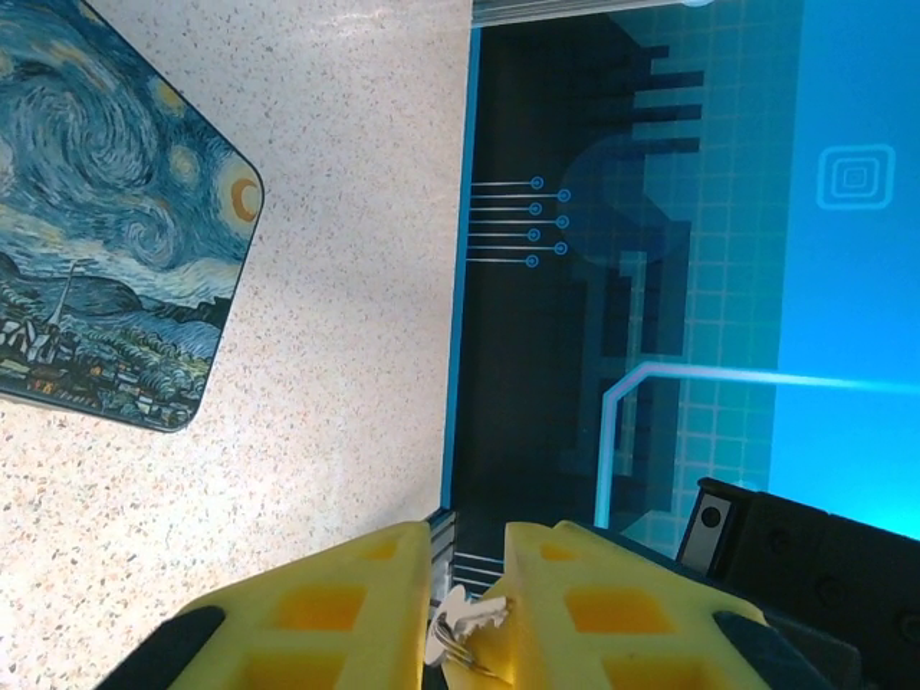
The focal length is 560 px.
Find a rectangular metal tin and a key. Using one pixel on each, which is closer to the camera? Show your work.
Rectangular metal tin: pixel (115, 216), depth ≈ 19.9 cm
Key: pixel (467, 627), depth ≈ 9.4 cm
Comparison: 9.4 < 19.9
Closer to the camera: key
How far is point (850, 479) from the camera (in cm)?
66.0
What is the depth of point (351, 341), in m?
0.509
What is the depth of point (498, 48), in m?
0.812
